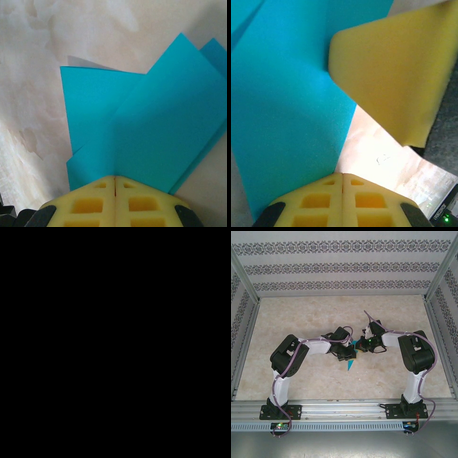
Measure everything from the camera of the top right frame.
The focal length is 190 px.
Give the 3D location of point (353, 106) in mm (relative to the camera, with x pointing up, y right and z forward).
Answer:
(3, 4, 78)

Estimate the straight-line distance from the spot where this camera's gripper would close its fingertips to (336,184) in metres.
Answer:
0.017

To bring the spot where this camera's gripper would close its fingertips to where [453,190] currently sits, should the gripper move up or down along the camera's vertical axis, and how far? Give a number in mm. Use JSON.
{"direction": "down", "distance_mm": 121}

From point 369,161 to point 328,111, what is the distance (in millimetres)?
54

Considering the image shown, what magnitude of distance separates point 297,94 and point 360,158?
0.058 m

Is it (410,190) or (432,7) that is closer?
(432,7)

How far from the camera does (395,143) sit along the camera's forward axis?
0.413 ft

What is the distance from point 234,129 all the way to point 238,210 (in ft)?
0.103

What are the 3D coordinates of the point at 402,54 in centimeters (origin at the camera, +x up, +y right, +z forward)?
(1.3, 1.3, 4.1)

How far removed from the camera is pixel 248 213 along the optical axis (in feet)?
0.212

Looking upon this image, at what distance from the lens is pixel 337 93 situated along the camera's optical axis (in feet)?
0.229

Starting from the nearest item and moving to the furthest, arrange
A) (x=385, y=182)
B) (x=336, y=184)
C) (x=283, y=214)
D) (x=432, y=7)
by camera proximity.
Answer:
(x=432, y=7), (x=283, y=214), (x=336, y=184), (x=385, y=182)

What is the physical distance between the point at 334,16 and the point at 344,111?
34 mm

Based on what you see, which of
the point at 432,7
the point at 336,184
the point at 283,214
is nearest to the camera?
the point at 432,7

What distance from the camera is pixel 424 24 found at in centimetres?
3.7

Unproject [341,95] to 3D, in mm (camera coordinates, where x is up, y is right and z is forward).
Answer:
(7, -1, 71)

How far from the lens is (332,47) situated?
58 millimetres

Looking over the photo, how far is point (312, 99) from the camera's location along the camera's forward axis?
6.2 centimetres

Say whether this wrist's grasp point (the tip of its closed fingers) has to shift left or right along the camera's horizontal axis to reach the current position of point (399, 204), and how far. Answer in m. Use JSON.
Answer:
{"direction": "right", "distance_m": 0.020}

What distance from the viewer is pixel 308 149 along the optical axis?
0.069 meters

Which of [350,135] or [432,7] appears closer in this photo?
[432,7]

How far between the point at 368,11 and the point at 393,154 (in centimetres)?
9.4

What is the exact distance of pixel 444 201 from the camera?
35.4 centimetres

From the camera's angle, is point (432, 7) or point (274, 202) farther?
point (274, 202)

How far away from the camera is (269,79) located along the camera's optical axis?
0.167 feet

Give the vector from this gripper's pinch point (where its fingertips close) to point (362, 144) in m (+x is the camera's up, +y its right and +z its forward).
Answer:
(0.019, 0.011, 0.005)

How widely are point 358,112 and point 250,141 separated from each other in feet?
0.161
